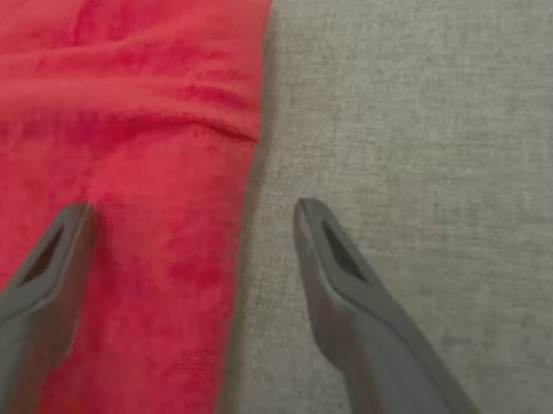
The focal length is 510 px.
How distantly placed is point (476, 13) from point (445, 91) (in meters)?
0.028

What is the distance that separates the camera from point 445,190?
0.114m

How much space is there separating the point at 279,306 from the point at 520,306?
0.046 meters

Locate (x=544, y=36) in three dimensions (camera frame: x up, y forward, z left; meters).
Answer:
(0.042, 0.130, -0.065)

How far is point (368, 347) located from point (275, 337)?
3.4cm

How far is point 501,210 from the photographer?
0.358 feet

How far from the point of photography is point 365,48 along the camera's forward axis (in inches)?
5.64

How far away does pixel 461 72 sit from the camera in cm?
13.0

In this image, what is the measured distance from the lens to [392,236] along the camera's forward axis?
0.112m

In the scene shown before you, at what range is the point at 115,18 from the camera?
0.470 feet

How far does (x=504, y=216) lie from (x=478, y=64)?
0.044 meters

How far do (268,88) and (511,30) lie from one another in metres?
0.063

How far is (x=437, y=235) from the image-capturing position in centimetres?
11.0

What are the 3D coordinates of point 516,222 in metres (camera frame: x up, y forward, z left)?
(-0.003, 0.107, -0.048)

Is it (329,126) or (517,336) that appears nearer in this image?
(517,336)

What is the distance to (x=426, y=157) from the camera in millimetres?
120

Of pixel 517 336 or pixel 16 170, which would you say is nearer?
pixel 517 336

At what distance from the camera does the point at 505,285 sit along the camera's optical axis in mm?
102

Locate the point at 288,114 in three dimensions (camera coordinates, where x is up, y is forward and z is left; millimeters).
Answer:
(25, 137, -3)

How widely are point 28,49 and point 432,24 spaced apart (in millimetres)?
114
